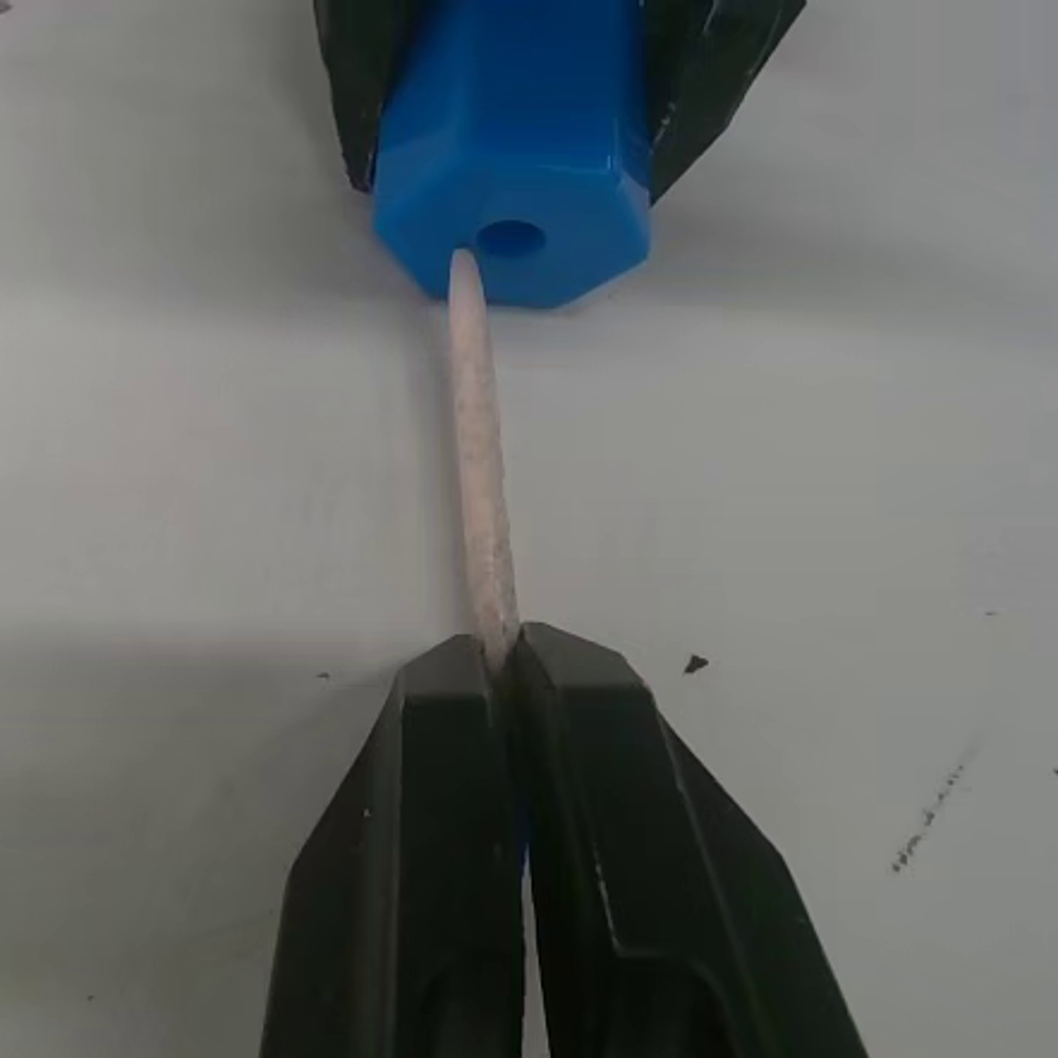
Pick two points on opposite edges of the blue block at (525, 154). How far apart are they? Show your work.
Real size: about 2.9 cm
Endpoints: (379, 154), (647, 154)
Size in pixels = 647 - 379 = 268 px
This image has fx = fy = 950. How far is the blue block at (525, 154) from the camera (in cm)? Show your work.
Distance from the camera = focal length * real size / size in pixels = 950 * 2.9 / 268 = 10.3 cm
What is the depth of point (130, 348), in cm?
11.3
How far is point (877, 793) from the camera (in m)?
0.111
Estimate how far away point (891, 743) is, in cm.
11.3
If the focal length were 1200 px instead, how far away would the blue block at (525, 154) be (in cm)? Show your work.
Distance from the camera = focal length * real size / size in pixels = 1200 * 2.9 / 268 = 13.0 cm
